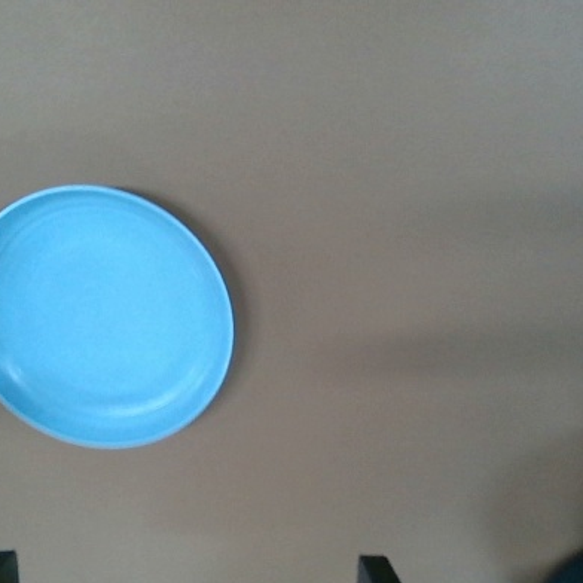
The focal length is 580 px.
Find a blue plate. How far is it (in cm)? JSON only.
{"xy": [97, 326], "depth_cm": 43.2}
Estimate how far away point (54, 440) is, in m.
0.482
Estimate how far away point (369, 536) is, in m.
0.503
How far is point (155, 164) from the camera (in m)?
0.386
